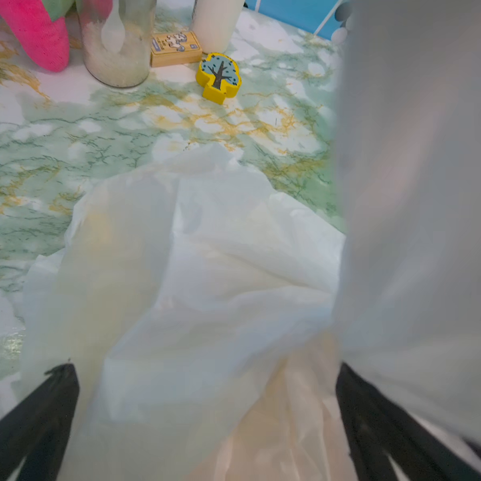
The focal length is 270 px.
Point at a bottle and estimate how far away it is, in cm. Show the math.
Position in the image: (209, 34)
Endpoints: (191, 26), (235, 26)
Span in the image = 235 − 191 = 44 px
True span ≈ 4.9 cm
Depth = focal length × true span / span in the image = 270 × 4.9 / 44 = 30.1 cm
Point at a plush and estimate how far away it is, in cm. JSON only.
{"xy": [41, 34], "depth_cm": 22.2}
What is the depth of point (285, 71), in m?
0.36
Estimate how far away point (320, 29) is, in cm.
43.6
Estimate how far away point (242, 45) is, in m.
0.35
